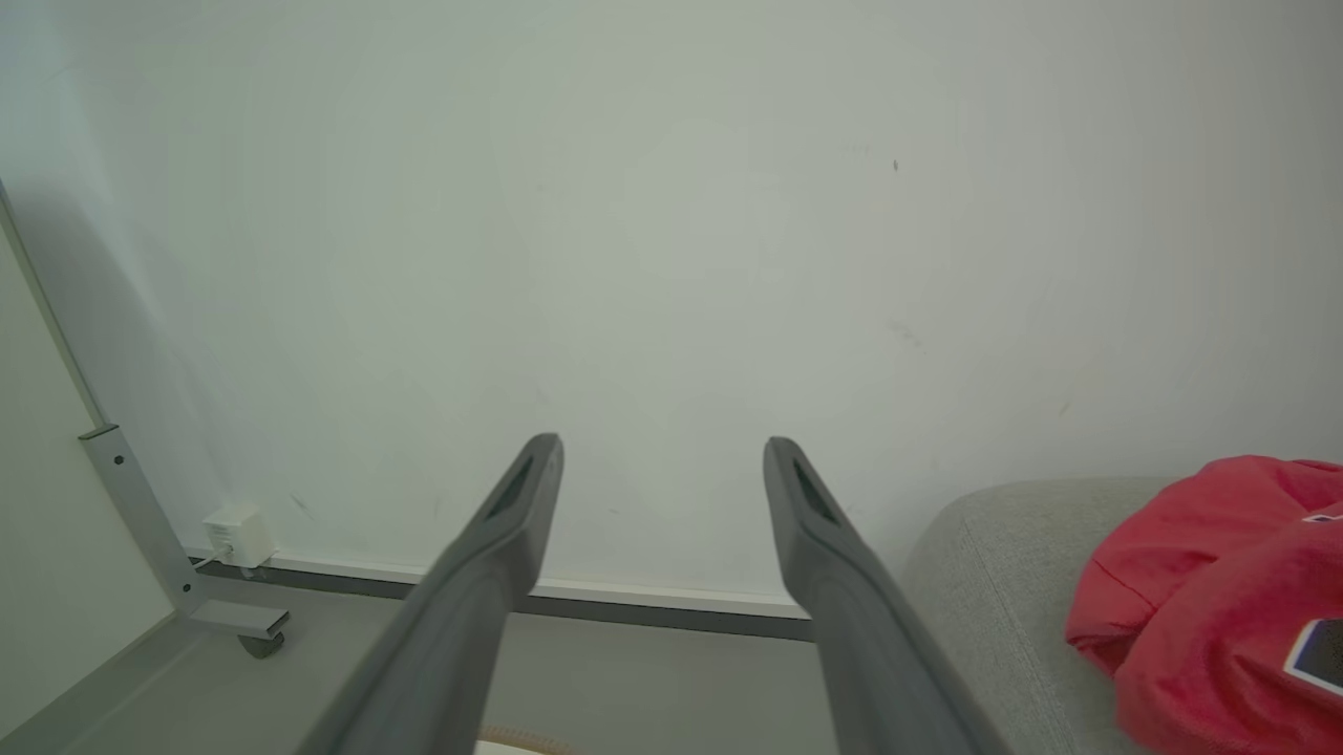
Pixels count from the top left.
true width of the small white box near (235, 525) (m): 0.10
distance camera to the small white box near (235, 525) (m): 0.83
